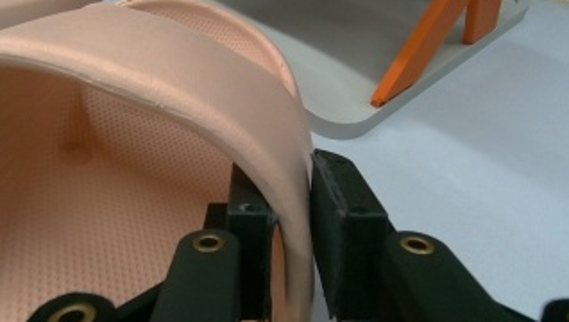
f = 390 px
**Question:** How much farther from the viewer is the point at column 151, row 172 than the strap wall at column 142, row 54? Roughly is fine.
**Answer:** around 0.10 metres

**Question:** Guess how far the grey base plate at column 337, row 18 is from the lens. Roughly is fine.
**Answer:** around 0.30 metres

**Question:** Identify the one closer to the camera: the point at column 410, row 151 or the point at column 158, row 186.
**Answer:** the point at column 158, row 186

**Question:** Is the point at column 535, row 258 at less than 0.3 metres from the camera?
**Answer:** yes

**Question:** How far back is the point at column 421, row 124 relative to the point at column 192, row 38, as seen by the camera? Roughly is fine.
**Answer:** around 0.14 metres

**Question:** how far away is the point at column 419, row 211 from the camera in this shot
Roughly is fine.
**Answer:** around 0.19 metres

